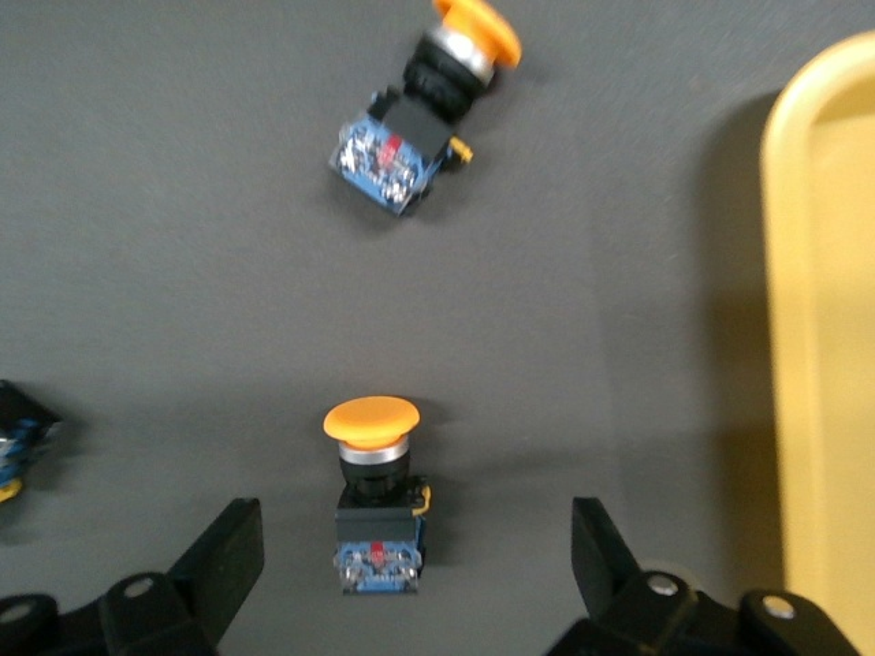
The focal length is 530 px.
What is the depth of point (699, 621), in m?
0.098
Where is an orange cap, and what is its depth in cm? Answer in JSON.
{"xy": [369, 422], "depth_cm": 21.6}
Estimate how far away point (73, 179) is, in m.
0.225
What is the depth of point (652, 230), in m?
0.221
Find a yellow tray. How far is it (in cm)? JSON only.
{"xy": [834, 283], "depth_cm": 21.8}
